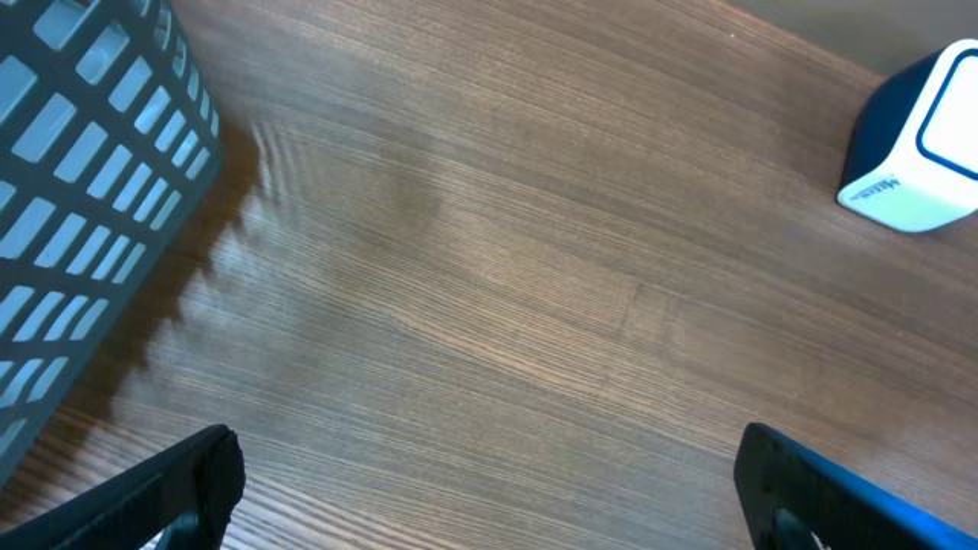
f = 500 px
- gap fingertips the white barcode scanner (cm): 43.8
